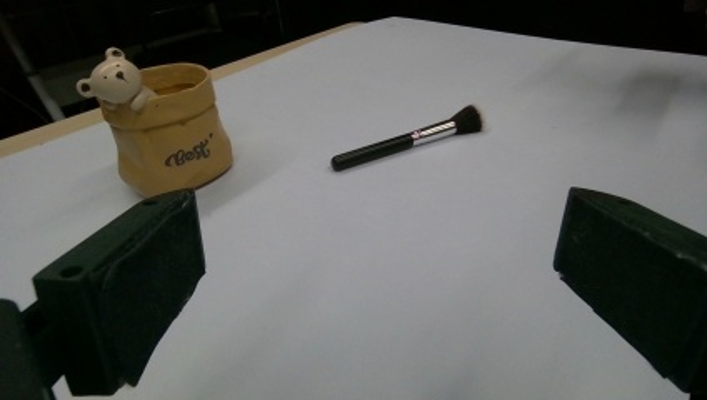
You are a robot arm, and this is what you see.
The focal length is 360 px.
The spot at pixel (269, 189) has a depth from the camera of 10.6 in.
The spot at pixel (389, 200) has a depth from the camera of 10.0 in.
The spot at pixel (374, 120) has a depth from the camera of 14.0 in.
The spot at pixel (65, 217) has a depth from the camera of 9.8 in.
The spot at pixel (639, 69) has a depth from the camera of 17.6 in.
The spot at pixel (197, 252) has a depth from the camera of 3.5 in.
